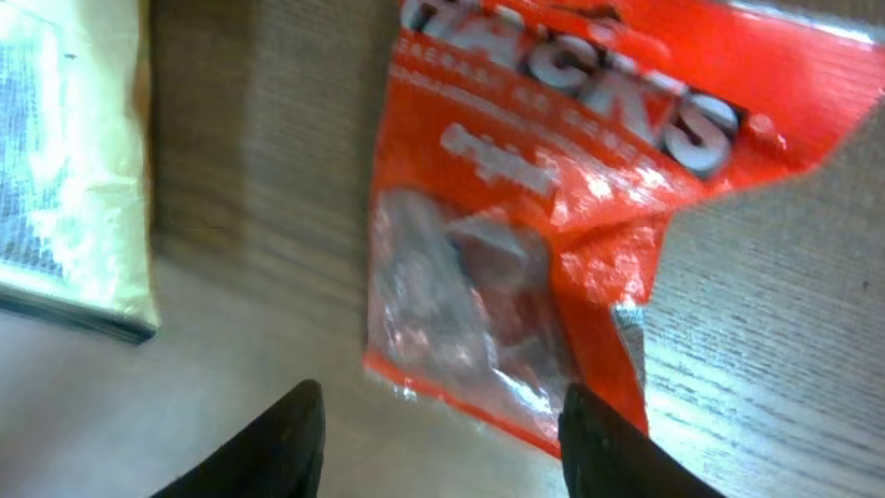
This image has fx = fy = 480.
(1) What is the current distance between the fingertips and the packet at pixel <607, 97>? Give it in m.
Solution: Approximately 0.086 meters.
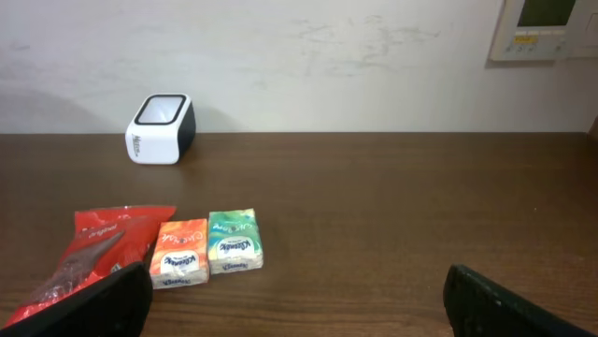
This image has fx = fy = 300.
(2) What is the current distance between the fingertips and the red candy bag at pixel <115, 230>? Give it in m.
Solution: Approximately 0.303 meters.
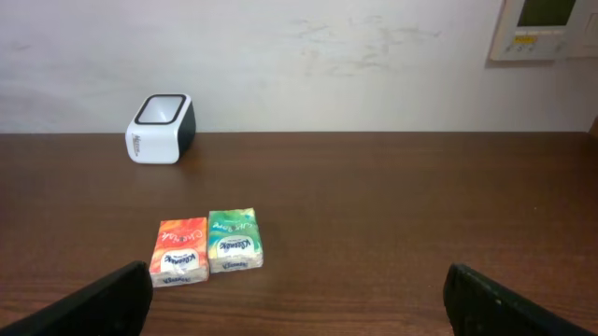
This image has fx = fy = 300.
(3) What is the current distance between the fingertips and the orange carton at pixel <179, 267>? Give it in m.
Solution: Approximately 0.230 meters.
